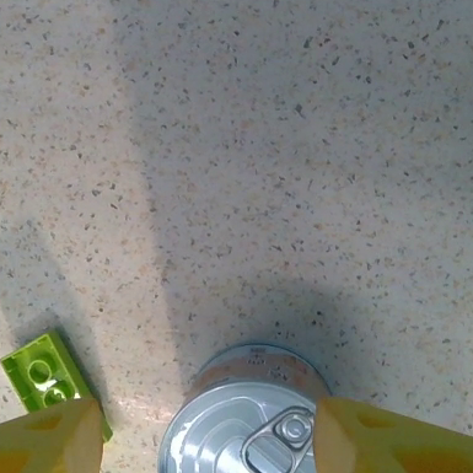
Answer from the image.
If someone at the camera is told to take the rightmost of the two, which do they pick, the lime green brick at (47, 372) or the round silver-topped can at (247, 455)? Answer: the round silver-topped can
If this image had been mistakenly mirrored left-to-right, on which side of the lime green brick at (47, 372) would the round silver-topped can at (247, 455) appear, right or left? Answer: left
